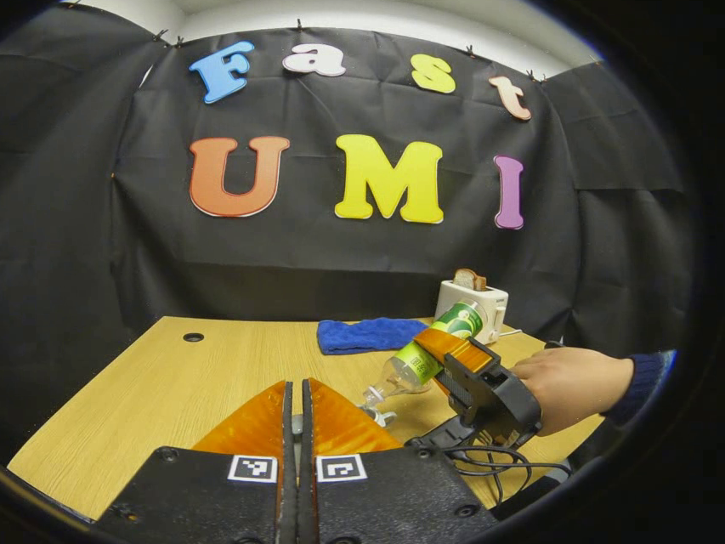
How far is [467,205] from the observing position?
826 millimetres

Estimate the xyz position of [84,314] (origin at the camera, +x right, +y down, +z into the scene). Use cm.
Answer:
(-76.7, 14.4, 45.5)

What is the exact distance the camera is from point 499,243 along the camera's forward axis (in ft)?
2.837

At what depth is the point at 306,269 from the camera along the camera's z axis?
75.0 cm

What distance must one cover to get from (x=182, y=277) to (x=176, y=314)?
142mm

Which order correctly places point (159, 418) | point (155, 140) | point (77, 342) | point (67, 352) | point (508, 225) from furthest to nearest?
point (508, 225) → point (155, 140) → point (77, 342) → point (67, 352) → point (159, 418)

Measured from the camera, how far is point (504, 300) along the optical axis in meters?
0.648

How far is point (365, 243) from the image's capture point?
782mm

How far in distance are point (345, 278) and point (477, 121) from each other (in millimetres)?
819

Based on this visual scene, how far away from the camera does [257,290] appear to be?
727mm

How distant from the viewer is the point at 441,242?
2.707ft

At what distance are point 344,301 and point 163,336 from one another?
1.675 feet

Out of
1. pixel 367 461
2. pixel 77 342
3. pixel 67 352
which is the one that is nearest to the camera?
pixel 367 461

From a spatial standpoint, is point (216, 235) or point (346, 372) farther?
point (216, 235)

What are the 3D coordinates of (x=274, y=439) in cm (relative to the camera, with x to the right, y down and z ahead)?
(-2.8, 7.2, 8.0)

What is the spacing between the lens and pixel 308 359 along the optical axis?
0.542m

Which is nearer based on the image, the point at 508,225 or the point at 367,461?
the point at 367,461

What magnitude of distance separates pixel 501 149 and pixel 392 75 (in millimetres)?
496

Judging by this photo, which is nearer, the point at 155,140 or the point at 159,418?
the point at 159,418

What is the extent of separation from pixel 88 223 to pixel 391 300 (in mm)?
956

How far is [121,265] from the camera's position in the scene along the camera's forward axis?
59.0cm

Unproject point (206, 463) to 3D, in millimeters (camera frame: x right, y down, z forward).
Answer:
(-41, 67, 52)

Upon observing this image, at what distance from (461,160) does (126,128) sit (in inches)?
45.20
